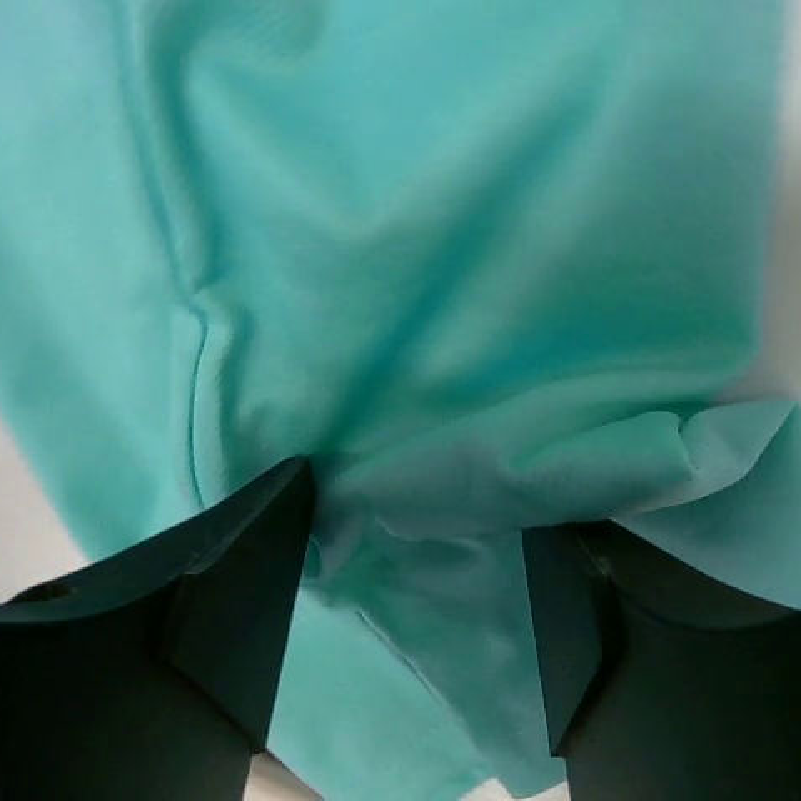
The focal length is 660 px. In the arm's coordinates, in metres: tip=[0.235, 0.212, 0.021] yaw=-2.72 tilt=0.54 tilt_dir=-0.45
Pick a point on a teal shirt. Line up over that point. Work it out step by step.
Teal shirt: pixel (459, 201)
Going straight down, the gripper lands at: (415, 483)
Error right in the picture ≈ 0.007 m
Error up in the picture ≈ 0.062 m
Picture right, in the arm's axes = (cos(yaw), sin(yaw)) = (cos(-2.72), sin(-2.72)) = (-0.912, -0.409)
Picture up, in the arm's axes = (-sin(yaw), cos(yaw)) = (0.409, -0.912)
Move = error right · picture right + error up · picture up = 0.007 · (-0.912, -0.409) + 0.062 · (0.409, -0.912) = (0.019, -0.059) m
New position = tip + move = (0.235, 0.212) + (0.019, -0.059) = (0.254, 0.153) m
Distance to move = √(0.019² + (-0.059)²) = 0.062 m
Already lined up (within 0.02 m)? 0.062 ≥ 0.02, so no
